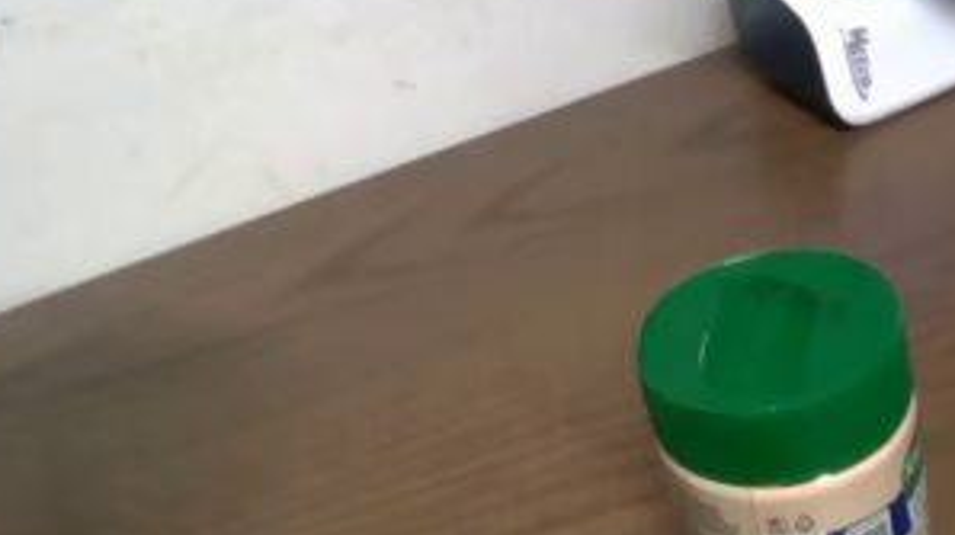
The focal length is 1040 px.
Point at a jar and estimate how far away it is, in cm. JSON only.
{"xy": [773, 357], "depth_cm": 24.7}
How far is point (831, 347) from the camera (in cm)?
24.3
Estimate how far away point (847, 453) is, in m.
0.24
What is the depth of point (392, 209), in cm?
56.4
